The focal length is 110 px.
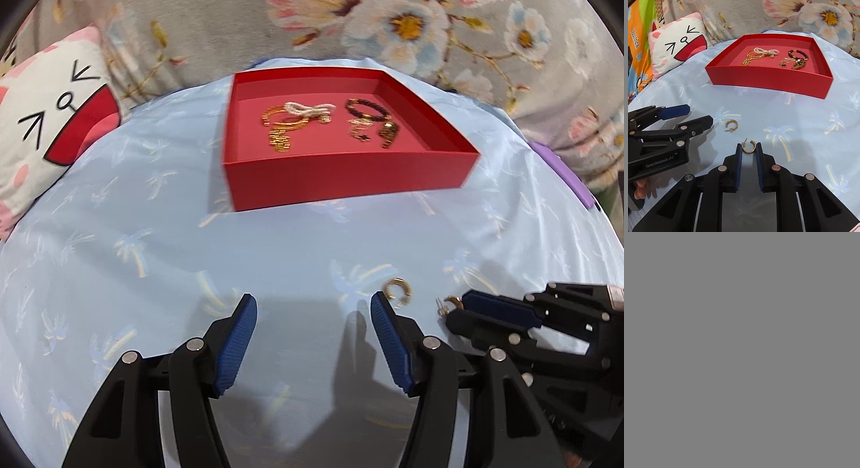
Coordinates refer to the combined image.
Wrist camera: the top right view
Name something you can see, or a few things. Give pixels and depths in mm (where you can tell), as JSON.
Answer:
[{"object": "cartoon-face pillow", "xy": [677, 52], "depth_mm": 405}, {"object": "dark bead bracelet", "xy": [798, 54]}, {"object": "red tray", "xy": [766, 80], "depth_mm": 182}, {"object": "blue palm-print cloth", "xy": [811, 116], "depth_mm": 143}, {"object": "gold hoop earring", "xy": [748, 147]}]

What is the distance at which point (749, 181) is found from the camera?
0.103 metres

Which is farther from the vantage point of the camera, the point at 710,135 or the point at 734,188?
the point at 710,135

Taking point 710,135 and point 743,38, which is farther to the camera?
point 743,38

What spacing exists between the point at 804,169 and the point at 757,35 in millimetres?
399

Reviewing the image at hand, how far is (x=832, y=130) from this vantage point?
12.0 centimetres

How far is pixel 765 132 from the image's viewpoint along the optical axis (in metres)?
0.141

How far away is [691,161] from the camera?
5.04 inches

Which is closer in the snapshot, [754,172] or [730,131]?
[754,172]

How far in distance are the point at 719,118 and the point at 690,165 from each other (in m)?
0.083

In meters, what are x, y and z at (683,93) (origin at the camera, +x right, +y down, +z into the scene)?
(-0.152, -0.057, 0.246)

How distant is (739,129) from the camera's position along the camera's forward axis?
151 millimetres

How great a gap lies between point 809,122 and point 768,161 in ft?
0.310

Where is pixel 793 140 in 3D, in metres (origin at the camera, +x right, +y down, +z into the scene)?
(0.061, 0.031, 0.126)

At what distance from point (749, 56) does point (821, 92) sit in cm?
22.3

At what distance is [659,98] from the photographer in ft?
0.874

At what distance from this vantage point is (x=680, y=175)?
11.5 centimetres

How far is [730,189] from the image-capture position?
0.209ft
